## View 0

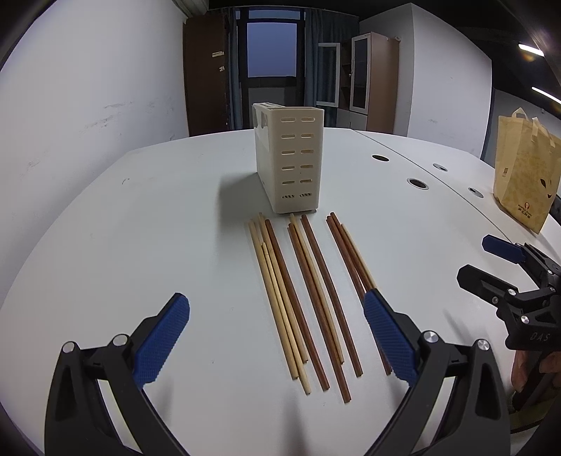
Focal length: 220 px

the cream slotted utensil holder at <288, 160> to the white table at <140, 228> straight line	0.9 feet
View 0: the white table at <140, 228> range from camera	1.0 feet
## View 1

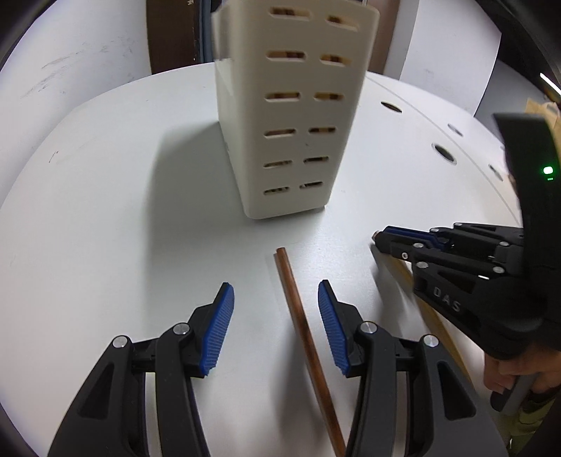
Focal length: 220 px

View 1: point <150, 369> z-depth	0.2 feet
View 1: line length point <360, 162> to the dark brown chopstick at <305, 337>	0.7 feet
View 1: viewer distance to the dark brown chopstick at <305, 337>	0.4 feet
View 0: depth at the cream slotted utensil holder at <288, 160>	0.9 feet
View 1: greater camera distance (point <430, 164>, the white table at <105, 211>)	point <430, 164>
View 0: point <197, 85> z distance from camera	5.7 feet
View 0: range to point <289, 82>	8.8 feet
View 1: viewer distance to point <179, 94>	1.2 feet
